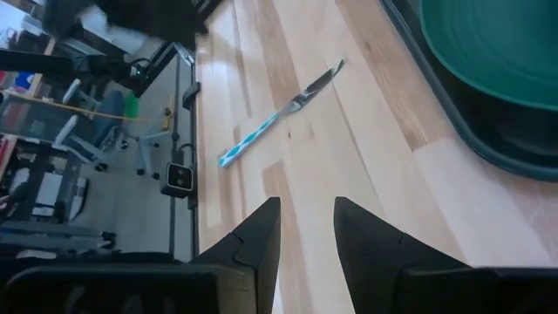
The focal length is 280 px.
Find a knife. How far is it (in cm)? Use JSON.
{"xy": [302, 98], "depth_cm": 36.5}
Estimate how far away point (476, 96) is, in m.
0.21
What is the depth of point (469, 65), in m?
0.22
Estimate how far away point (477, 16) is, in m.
0.24
